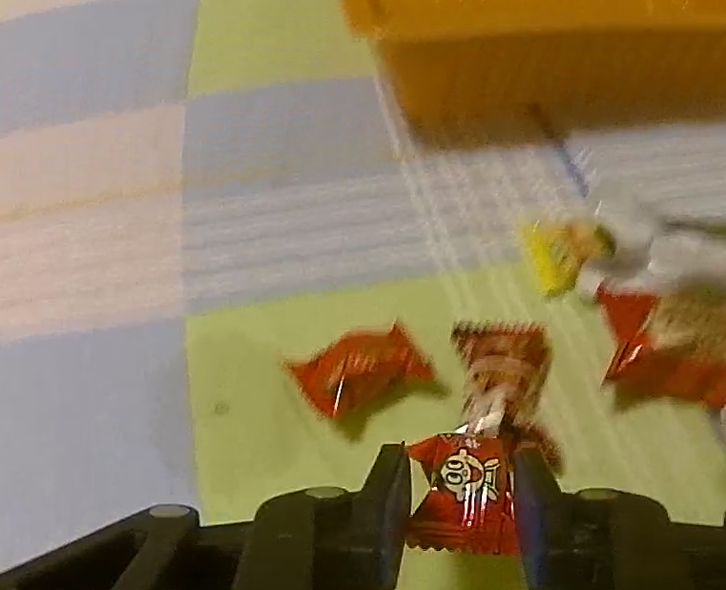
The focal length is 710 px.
Query: Where in the image do you see a small red candy packet, and how far from the camera (in centimetres)? Answer 'n/a' if you can't see it.
Result: (x=470, y=488), 14.1cm
Query: Find the orange tray and give the pixel. Answer 'n/a' if you can't see it.
Result: (x=580, y=68)
Query: I want to know how far the surface at (x=687, y=139) is from the surface at (x=693, y=103). Reply in plain English.
Result: It's about 3.5cm.
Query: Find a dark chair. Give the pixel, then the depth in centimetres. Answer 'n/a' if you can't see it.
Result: n/a
